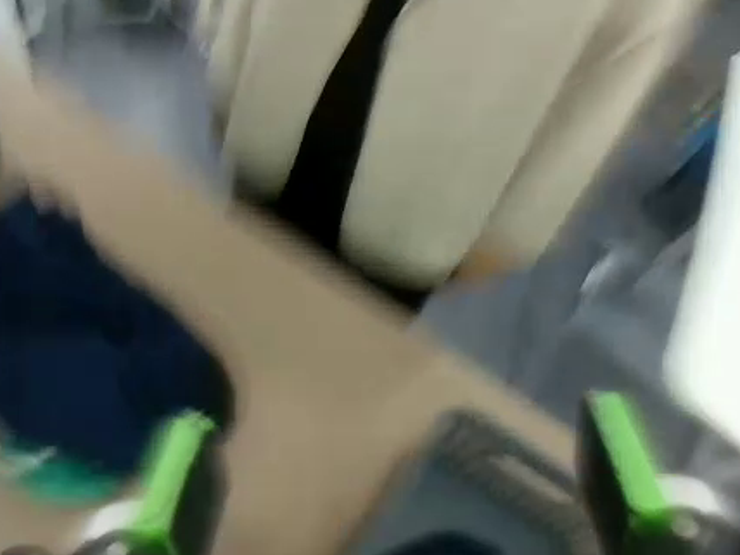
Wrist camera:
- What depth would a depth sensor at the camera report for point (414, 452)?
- 616 mm
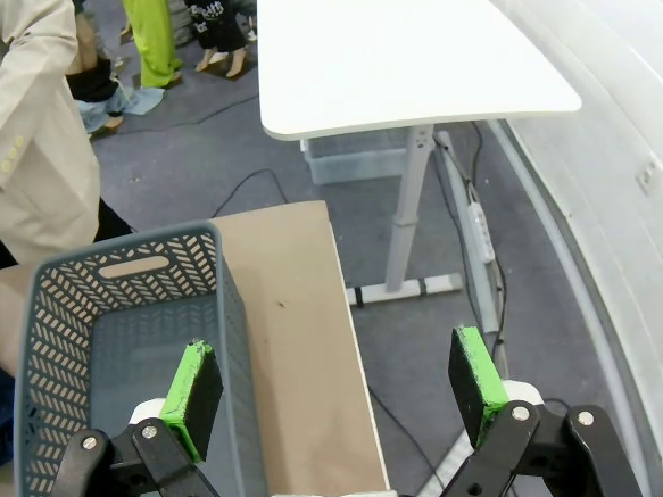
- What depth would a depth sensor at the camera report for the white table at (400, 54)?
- 716 mm
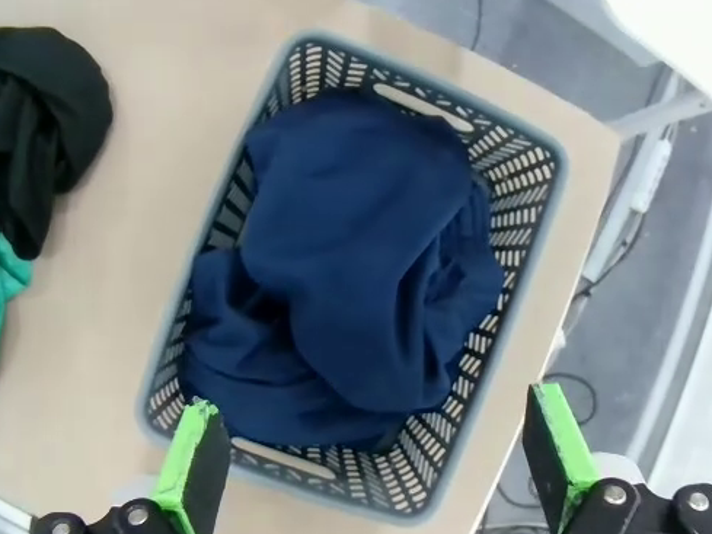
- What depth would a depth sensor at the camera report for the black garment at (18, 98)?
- 371 mm
